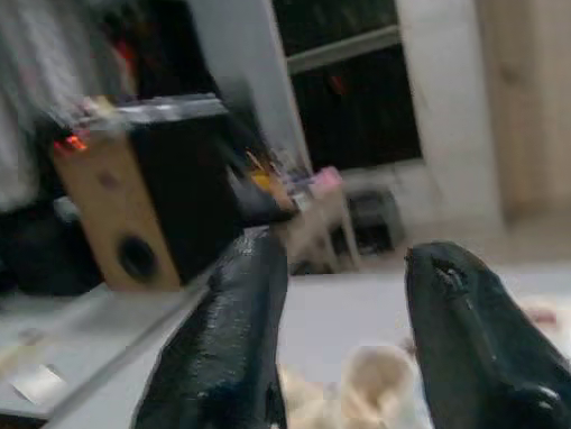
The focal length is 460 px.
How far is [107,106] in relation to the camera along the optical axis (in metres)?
1.06

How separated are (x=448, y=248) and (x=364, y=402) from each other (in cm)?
31.2

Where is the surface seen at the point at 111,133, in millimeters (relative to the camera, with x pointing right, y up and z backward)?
(-360, 168, -979)

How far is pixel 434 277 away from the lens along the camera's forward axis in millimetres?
79

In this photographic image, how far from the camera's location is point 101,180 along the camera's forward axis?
0.97m

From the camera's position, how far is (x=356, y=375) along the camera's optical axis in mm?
372

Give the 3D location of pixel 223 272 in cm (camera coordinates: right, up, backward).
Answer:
(-1.0, -1.0, -7.9)

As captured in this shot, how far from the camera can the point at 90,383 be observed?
0.77 metres

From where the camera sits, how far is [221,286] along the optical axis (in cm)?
7.4

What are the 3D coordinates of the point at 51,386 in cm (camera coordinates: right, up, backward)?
(-39.6, -29.3, -79.5)

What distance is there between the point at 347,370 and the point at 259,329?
0.33m

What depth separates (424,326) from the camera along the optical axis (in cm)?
8.5

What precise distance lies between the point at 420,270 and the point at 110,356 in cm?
84.2

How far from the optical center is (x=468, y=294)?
2.78 inches

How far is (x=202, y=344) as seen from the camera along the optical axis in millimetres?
63
